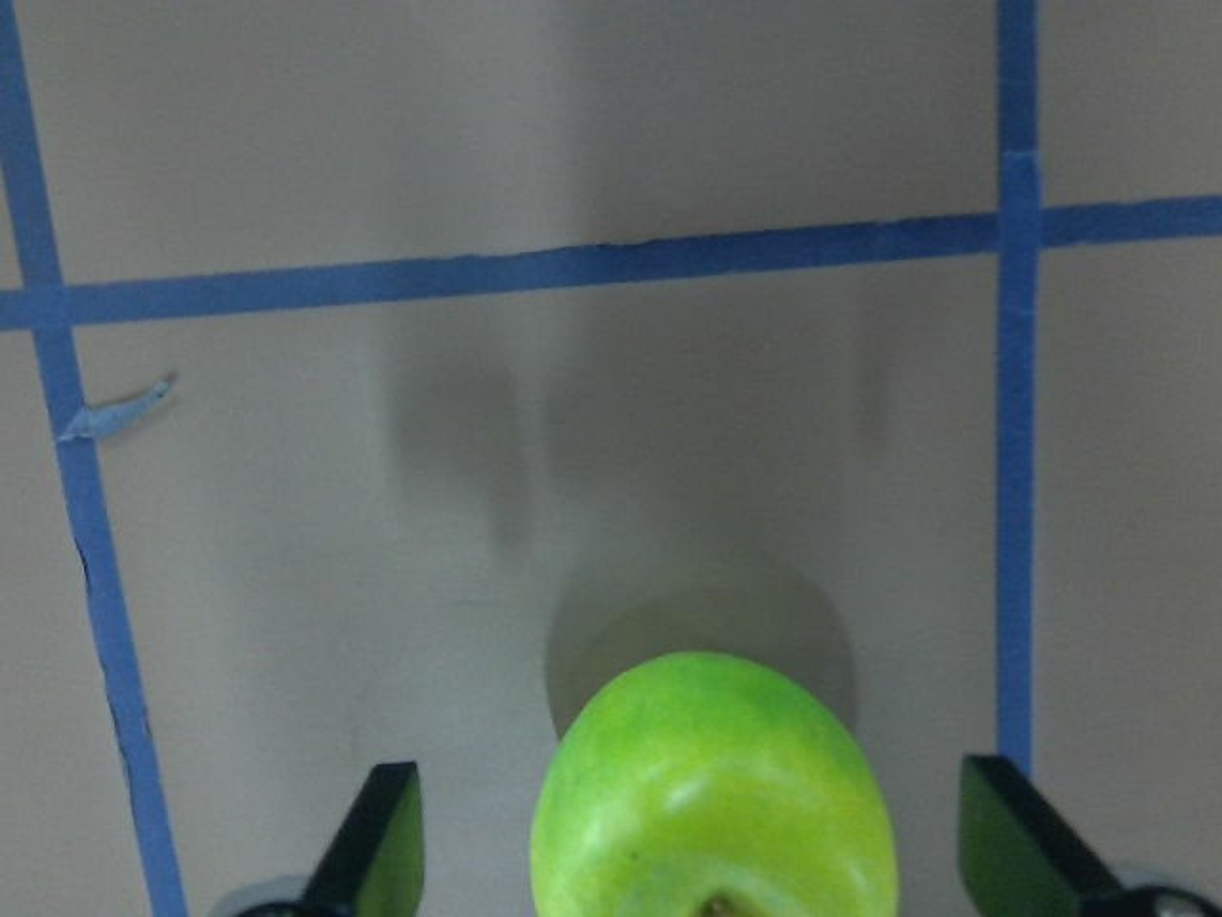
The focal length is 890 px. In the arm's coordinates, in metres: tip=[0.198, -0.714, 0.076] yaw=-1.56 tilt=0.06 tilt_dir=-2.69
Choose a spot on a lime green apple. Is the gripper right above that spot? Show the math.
Lime green apple: at (707, 793)
Going straight down, the gripper lands at: (668, 691)
Error right in the image ≈ 0.007 m
Error up in the image ≈ -0.015 m
Image right, in the arm's axes = (cos(yaw), sin(yaw)) = (cos(-1.56), sin(-1.56)) = (0.011, -1.000)
Image up, in the arm's axes = (-sin(yaw), cos(yaw)) = (1.000, 0.011)
Move = error right × image right + error up × image up = 0.007 × (0.011, -1.000) + (-0.015) × (1.000, 0.011) = (-0.015, -0.007) m
New position = tip + move = (0.198, -0.714) + (-0.015, -0.007) = (0.183, -0.721) m
Length of the move = √((-0.015)² + (-0.007)²) = 0.017 m
Lined up (within 0.02 m)? 0.017 < 0.02, so yes
